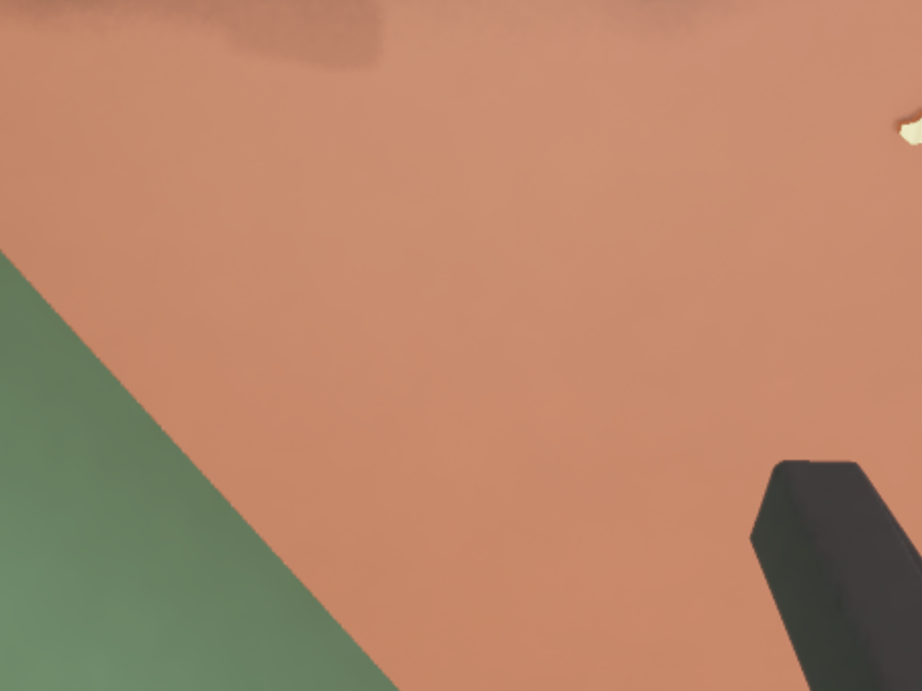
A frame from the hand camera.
Compute the distance along the gripper's forward axis from the finger tips to the point at (366, 23).
(1) 2.2 inches
(2) 1.0 inches
(3) 4.5 inches
3
The point at (642, 573): left or right of the hand?
(1) right
(2) left
1
How far ahead of the fingertips, along the approach axis, is the point at (642, 573)?
(1) 4.6 inches
(2) 2.4 inches
(3) 1.2 inches
(4) 8.9 inches
1
